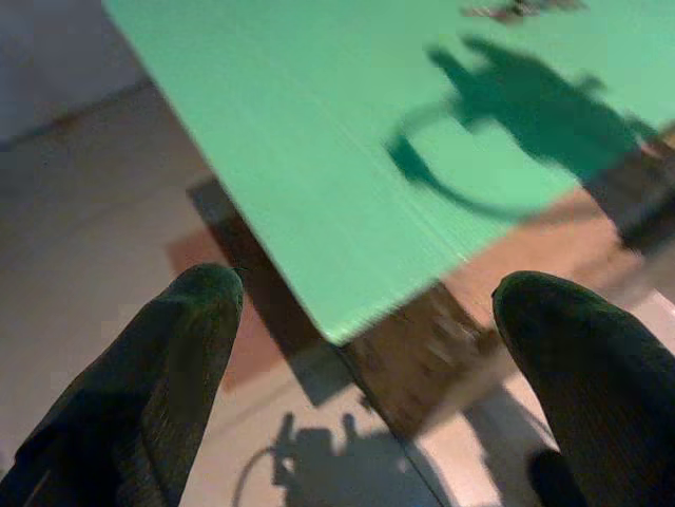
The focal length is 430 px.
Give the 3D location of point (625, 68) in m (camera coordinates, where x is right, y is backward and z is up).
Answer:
(0.162, -0.237, 0.106)

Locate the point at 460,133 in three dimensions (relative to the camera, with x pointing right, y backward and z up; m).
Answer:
(0.065, -0.224, 0.065)

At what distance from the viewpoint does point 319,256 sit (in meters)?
0.200

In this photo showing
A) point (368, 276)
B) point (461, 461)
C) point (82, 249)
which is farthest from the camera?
point (82, 249)

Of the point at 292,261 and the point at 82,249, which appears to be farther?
the point at 82,249

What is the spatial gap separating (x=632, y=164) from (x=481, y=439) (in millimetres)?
528

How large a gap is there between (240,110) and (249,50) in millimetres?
56

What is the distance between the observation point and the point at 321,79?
0.835 ft

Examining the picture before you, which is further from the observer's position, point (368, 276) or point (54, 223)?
point (54, 223)

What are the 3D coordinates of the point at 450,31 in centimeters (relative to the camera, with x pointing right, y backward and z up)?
(7.1, -26.4, 14.1)

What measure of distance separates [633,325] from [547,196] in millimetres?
149

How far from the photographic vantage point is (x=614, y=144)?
214 millimetres

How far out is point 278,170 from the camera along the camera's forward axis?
225 millimetres

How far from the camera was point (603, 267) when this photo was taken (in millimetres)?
195

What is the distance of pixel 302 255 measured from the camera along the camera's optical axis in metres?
0.201

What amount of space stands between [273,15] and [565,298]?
28.7 cm

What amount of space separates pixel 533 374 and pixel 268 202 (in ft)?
0.517

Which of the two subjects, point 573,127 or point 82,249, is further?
point 82,249

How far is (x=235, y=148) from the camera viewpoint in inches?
9.26

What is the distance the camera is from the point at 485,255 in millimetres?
193

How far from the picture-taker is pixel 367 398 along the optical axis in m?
0.672

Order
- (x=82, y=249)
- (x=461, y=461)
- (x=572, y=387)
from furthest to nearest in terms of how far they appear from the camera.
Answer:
(x=82, y=249)
(x=461, y=461)
(x=572, y=387)
